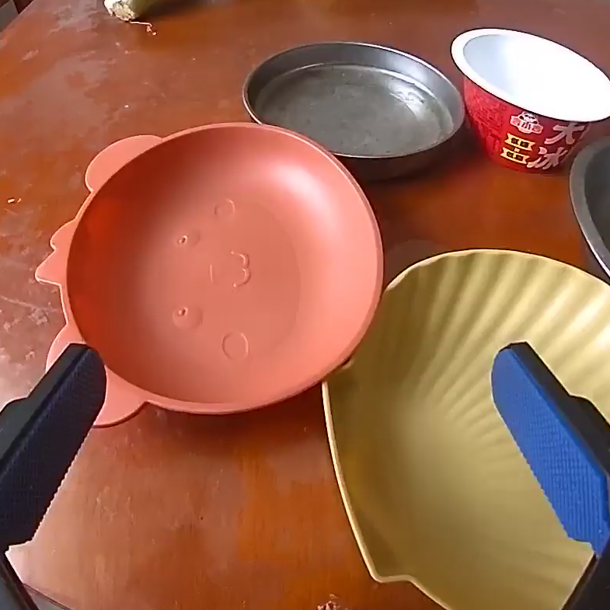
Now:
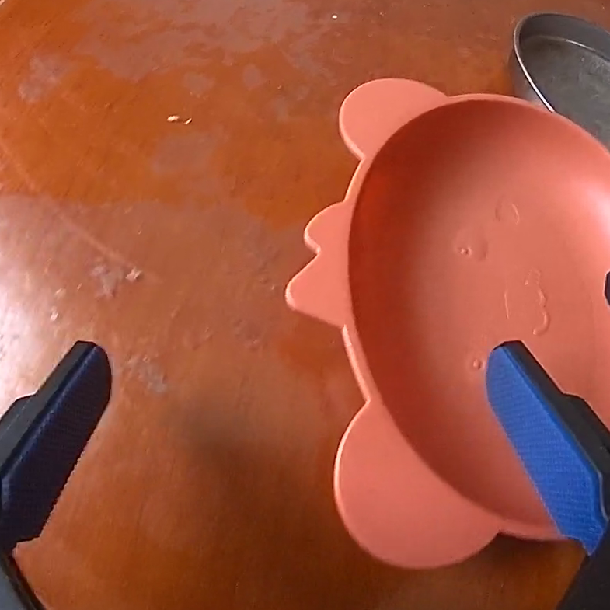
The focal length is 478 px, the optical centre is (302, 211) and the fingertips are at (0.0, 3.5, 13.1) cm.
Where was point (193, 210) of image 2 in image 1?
[15, 253]
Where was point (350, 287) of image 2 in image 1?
[67, 269]
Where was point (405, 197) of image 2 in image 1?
[134, 215]
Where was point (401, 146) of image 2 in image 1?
[125, 180]
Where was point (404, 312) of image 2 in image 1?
[126, 287]
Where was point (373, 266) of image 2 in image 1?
[101, 264]
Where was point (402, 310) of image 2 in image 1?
[125, 286]
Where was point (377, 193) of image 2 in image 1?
[106, 216]
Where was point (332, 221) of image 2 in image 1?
[62, 235]
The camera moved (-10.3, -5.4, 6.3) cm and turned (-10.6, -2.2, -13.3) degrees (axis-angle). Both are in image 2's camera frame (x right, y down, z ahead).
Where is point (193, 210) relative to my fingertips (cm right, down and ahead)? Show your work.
In image 1: (15, 253)
Lens distortion: too large to triangulate
Estimated depth: about 16.4 cm
Right of the camera = (x - centre x) * depth / focal length = (193 - 302) * 16.4 / 478 = -3.7 cm
Down from the camera = (y - centre y) * depth / focal length = (210 - 211) * 16.4 / 478 = 0.0 cm
From the fingertips = (right, down, depth) - fingertips = (-3.7, 0.0, 16.4) - (0.0, 3.5, 13.1) = (-3.7, -3.5, 3.3) cm
Between the fingers? no
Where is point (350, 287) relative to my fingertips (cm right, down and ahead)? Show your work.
In image 1: (67, 269)
Lens distortion: too large to triangulate
Estimated depth: about 12.4 cm
Right of the camera = (x - centre x) * depth / focal length = (350 - 302) * 12.4 / 478 = 1.2 cm
Down from the camera = (y - centre y) * depth / focal length = (287 - 211) * 12.4 / 478 = 2.0 cm
From the fingertips = (right, down, depth) - fingertips = (1.2, 2.0, 12.4) - (0.0, 3.5, 13.1) = (1.2, -1.5, -0.7) cm
Between the fingers? maybe
